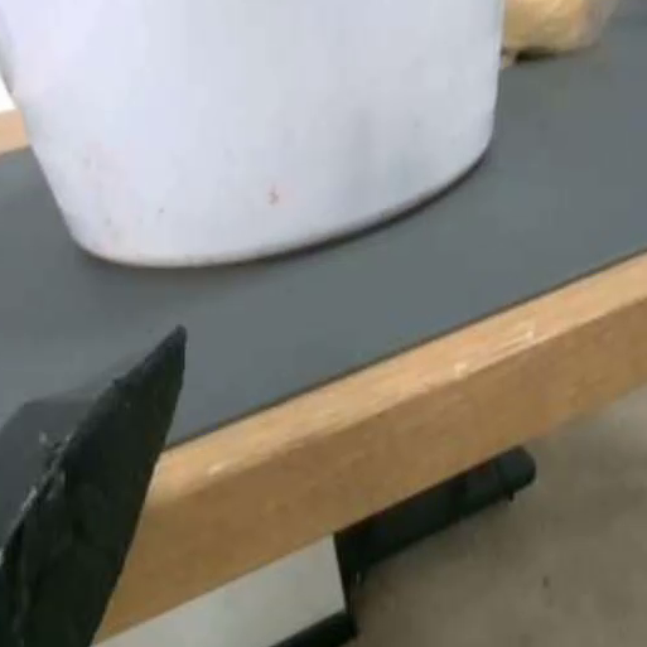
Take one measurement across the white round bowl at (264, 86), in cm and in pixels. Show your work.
True size ≈ 17.4 cm
Endpoints: (8, 86), (497, 86)
Size in the image = 497 − 8 = 489 px
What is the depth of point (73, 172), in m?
0.210
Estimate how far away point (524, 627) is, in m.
1.048
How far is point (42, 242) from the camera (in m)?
0.262
